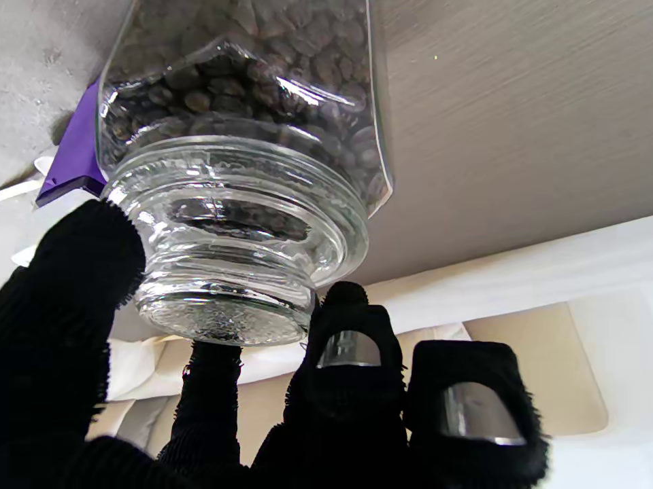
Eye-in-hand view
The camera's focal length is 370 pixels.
which one is more distant point column 639, row 266 or point column 27, row 194
Tell me briefly. Answer: point column 27, row 194
does point column 194, row 160 sit closer to the lens than point column 645, row 103 does
Answer yes or no. Answer: yes
If you measured from the camera, would point column 502, row 75 or point column 272, row 116 be closer? Tell me briefly. Answer: Pretty sure it's point column 272, row 116.
From where this photo was taken, how far away is point column 556, row 203? A rough figure will do. Tell me briefly. Answer: It's roughly 35 cm from the lens.
